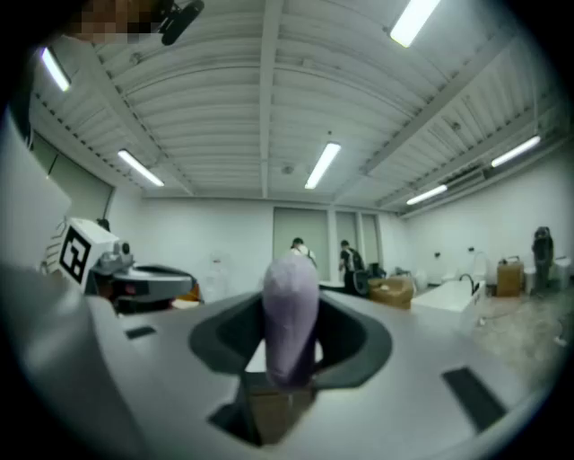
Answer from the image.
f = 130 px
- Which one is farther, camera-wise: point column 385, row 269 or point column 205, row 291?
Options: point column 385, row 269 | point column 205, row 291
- point column 385, row 269
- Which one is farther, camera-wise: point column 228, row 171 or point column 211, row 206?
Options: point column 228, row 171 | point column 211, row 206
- point column 211, row 206
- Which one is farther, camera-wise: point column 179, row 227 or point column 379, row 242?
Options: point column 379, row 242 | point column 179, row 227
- point column 379, row 242
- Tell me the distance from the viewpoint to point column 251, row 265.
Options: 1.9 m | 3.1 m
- 3.1 m
